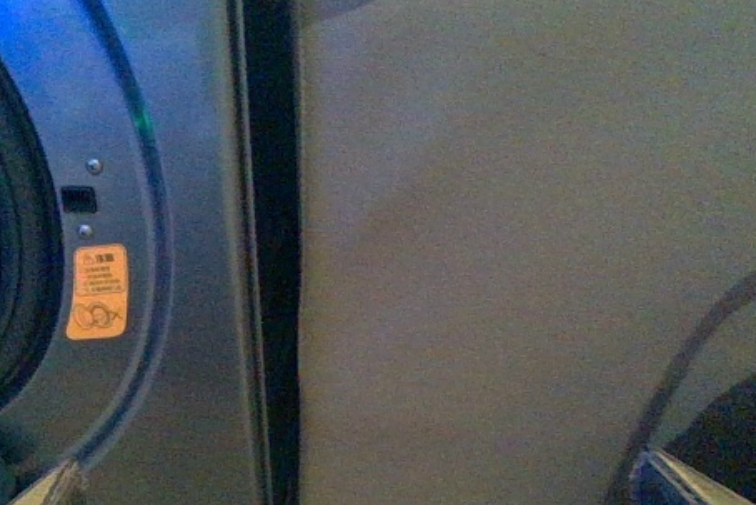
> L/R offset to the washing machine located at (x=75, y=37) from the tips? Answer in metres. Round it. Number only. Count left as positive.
0.11
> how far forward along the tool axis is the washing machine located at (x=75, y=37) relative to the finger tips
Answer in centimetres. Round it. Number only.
25
